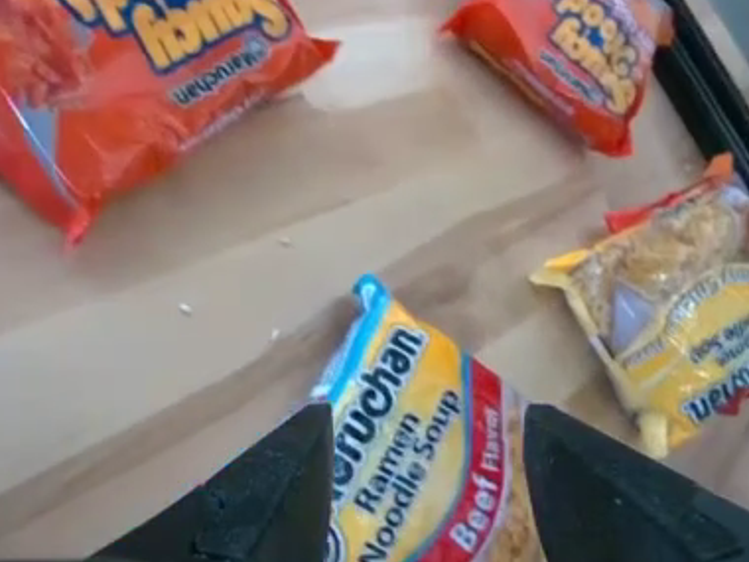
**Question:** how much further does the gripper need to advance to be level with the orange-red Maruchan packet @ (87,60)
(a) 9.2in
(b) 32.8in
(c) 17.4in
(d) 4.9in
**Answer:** d

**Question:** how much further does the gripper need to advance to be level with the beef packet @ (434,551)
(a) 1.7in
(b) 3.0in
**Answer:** b

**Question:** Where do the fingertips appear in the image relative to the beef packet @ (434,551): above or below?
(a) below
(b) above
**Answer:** b

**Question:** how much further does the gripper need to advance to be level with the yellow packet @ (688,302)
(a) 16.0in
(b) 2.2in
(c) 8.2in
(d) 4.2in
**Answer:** c

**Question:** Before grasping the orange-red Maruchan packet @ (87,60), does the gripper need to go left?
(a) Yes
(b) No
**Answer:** a

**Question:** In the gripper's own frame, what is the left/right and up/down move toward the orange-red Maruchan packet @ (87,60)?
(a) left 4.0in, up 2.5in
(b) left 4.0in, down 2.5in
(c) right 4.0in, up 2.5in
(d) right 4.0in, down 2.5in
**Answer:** a

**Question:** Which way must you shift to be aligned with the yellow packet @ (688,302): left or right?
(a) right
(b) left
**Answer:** a

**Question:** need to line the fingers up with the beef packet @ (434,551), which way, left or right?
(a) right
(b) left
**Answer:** a

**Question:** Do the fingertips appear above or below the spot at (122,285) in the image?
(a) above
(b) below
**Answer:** b

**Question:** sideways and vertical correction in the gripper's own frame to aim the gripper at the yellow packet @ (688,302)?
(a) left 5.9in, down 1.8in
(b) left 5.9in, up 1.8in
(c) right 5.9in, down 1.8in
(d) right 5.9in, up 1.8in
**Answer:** c

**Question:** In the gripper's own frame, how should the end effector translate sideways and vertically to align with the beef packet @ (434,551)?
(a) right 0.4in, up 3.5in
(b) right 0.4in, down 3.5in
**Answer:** b

